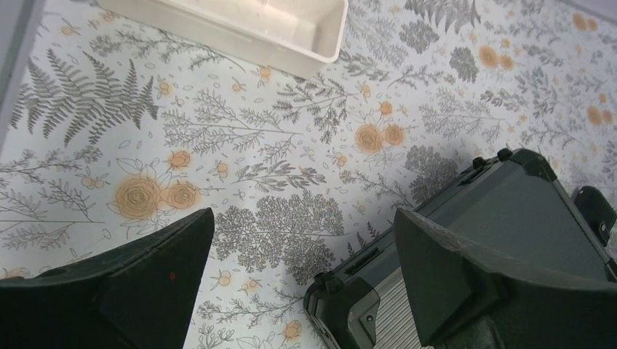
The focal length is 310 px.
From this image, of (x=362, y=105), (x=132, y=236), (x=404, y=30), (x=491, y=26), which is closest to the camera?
(x=132, y=236)

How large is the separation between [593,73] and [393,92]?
1.574 ft

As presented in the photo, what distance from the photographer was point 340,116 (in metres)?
0.405

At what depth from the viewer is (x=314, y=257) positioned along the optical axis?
1.183 ft

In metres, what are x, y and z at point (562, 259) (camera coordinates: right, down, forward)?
(0.281, 0.091, 0.344)

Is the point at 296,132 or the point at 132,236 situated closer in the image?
the point at 132,236

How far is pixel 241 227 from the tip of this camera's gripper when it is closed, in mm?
207

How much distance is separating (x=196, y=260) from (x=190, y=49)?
31.1cm

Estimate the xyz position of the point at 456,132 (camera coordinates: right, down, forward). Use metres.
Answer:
(0.219, -0.068, 0.465)

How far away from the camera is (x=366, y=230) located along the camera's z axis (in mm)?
388

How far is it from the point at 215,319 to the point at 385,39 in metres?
0.425

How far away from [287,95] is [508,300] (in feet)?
1.158

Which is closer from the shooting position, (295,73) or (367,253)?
(367,253)

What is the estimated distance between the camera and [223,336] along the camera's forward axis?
315 millimetres

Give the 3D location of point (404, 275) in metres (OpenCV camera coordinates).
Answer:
(0.040, 0.042, 0.134)

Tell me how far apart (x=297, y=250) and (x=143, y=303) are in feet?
0.910

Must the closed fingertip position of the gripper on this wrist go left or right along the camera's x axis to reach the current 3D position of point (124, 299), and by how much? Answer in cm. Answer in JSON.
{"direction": "left", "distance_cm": 4.3}

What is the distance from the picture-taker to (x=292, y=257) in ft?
1.155

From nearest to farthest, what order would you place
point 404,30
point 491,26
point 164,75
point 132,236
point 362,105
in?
point 132,236 → point 164,75 → point 362,105 → point 404,30 → point 491,26

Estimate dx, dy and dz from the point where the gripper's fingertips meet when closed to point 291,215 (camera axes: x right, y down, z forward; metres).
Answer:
(-0.019, 0.025, 0.211)

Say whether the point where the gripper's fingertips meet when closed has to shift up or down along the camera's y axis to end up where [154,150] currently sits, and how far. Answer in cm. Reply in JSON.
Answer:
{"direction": "up", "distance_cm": 4.7}

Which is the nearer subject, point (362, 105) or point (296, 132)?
point (296, 132)

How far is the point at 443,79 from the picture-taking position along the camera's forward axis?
18.78 inches

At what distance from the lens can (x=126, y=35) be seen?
0.338 m

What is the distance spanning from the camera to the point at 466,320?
0.082 meters

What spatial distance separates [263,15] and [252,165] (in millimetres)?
193

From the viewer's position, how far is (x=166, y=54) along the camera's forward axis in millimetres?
348
